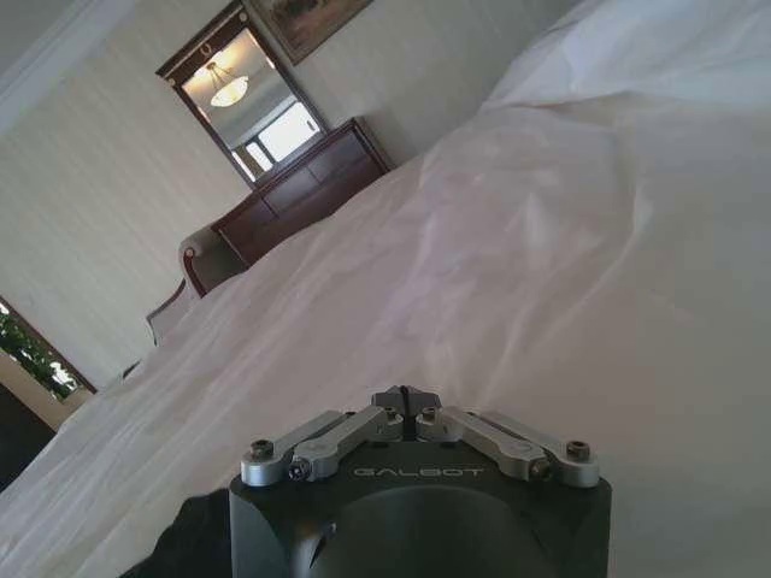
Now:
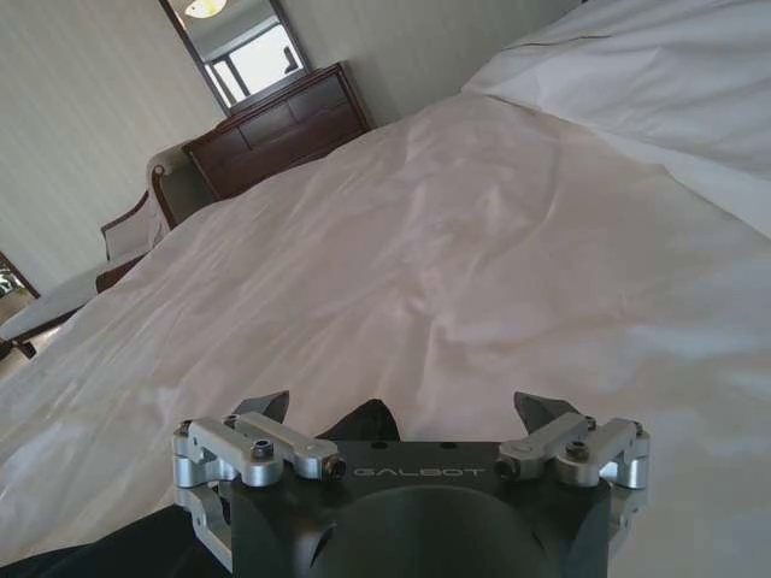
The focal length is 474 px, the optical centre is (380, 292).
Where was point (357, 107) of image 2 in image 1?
[377, 158]
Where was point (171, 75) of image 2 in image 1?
[196, 160]
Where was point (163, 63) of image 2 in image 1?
[187, 150]
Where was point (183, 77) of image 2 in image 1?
[208, 160]
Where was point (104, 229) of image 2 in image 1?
[149, 317]
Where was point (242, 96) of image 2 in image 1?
[265, 168]
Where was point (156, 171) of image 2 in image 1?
[187, 254]
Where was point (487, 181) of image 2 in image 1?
[519, 193]
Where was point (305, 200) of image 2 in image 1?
[307, 260]
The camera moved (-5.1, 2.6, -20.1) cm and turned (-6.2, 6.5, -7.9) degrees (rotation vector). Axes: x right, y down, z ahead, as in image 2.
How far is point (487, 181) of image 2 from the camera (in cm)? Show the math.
Same point in image 1: (519, 193)
Lens distortion: small
Corrected for the turn = (519, 193) rotated by (6.2, -6.5, 7.9) degrees = (481, 158)
Shift in y = 158 - 181 = -23 px
Pixels from centre = 158 - 292 = -134 px
Depth = (focal length * move down - pixels from centre * move ahead) / shift = (474 * 2.6 - (-134) * (-20.1)) / (-23) = (1232.4 - 2693.4) / (-23) = -1461 / (-23) = 63.5 cm
